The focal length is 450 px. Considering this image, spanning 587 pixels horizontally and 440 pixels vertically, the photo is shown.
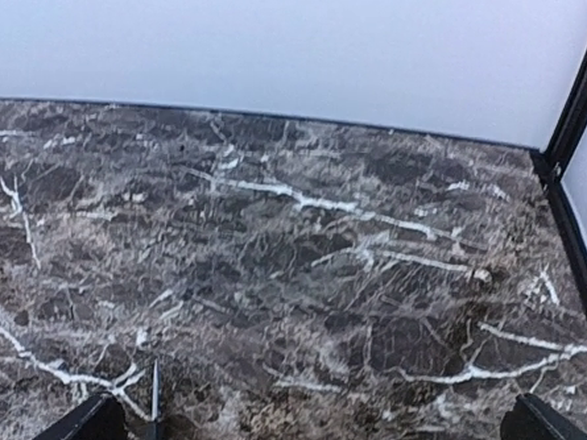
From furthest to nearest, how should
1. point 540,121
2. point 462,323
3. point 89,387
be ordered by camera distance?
point 540,121 > point 462,323 > point 89,387

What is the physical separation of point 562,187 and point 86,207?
60.1 centimetres

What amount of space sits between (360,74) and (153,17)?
27.3 centimetres

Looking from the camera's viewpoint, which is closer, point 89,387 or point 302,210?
point 89,387

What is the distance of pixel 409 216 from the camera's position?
0.446 meters

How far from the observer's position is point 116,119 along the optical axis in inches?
21.72

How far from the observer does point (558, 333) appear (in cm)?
34.6

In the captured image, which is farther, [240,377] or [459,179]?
[459,179]

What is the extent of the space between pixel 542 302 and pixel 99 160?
0.494 meters

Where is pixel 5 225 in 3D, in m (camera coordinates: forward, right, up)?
(0.414, -0.304, -0.010)

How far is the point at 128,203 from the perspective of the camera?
0.445 m

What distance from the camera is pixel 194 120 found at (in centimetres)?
55.0

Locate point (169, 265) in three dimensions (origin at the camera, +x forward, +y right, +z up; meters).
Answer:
(0.392, -0.110, -0.041)

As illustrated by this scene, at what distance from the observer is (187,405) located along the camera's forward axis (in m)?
0.304

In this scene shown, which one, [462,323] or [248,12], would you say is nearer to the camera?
[462,323]

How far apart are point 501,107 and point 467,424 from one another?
0.412 metres

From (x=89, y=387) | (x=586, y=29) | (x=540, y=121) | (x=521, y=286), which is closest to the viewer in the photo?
(x=89, y=387)

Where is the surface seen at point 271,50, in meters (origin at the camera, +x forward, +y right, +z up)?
(0.531, -0.029, 0.208)

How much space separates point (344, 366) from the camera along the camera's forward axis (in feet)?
1.084

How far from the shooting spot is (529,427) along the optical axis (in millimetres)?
82

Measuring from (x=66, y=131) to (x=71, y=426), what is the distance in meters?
0.543

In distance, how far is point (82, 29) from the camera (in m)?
0.533

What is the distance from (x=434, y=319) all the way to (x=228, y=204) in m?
0.225
